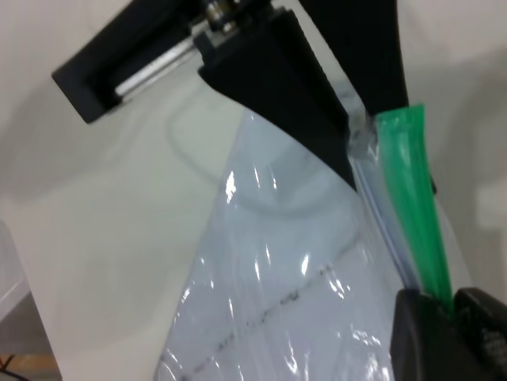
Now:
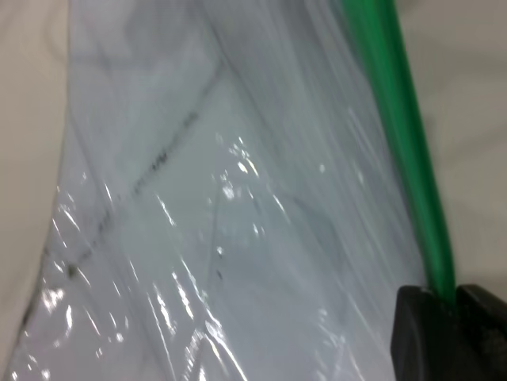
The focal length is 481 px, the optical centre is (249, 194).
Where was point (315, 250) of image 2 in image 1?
hidden
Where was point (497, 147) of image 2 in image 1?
out of view
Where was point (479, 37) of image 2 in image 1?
out of view
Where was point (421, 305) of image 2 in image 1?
on the gripper
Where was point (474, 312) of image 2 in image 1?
on the gripper
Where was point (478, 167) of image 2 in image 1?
out of view
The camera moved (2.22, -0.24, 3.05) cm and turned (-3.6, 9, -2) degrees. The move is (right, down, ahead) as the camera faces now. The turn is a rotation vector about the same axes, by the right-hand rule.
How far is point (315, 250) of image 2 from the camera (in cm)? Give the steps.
Same point in image 1: hidden, so can't triangulate
Depth by eye ~ 21.4 cm
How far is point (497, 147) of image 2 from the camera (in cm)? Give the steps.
Same point in image 1: out of view, so can't triangulate
Depth by eye ~ 19.2 cm
